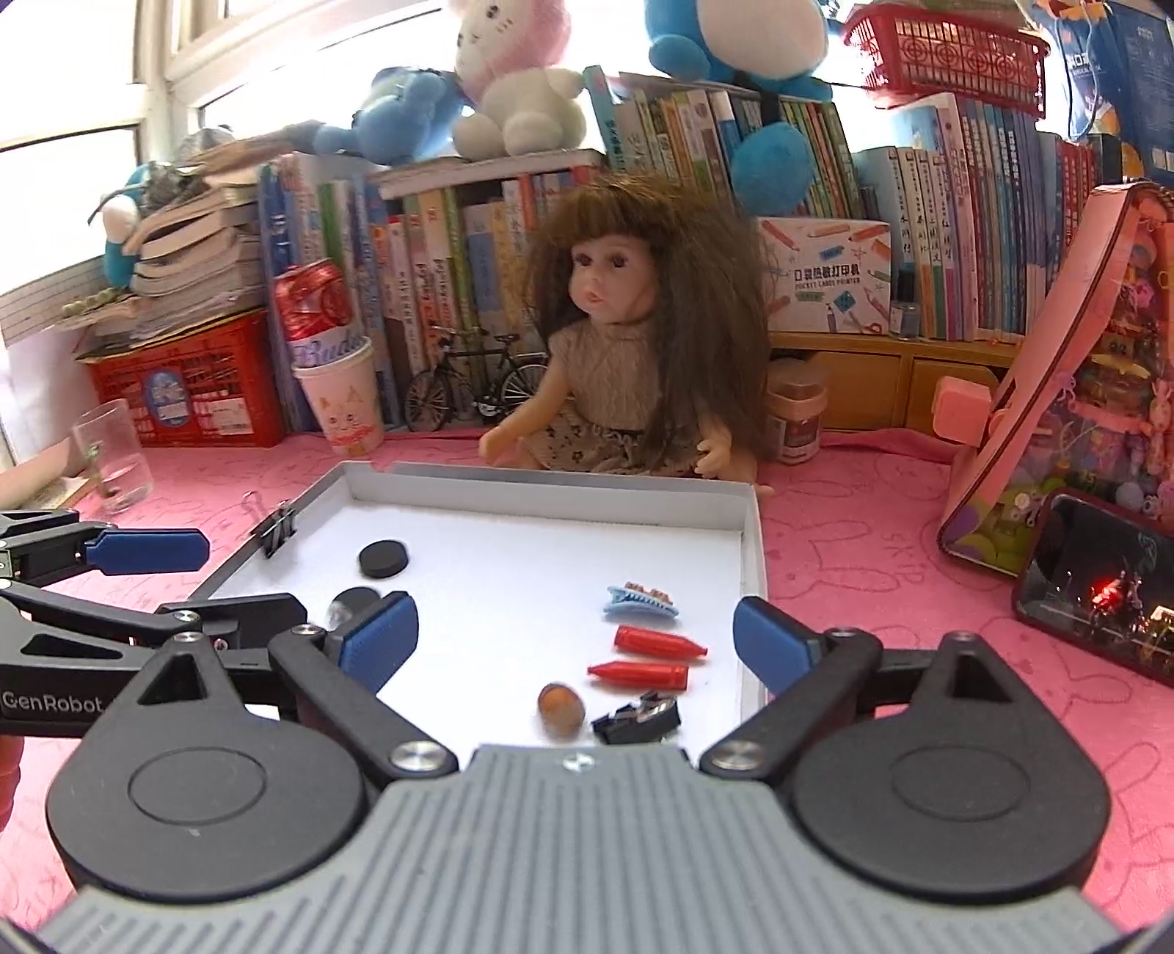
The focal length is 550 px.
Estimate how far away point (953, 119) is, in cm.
31.9
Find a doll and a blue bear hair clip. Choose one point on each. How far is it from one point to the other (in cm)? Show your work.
Doll: at (646, 276), depth ~ 34.3 cm
Blue bear hair clip: at (625, 597), depth ~ 27.8 cm
Difference in the image plane ~ 19.4 cm
Depth difference = 34.3 - 27.8 = 6.5 cm
Total distance = sqrt(difference in the image plane**2 + depth difference**2) = sqrt(19.4**2 + 6.5**2) = 20.5 cm
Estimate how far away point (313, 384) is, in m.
0.444
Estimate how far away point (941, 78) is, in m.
0.319
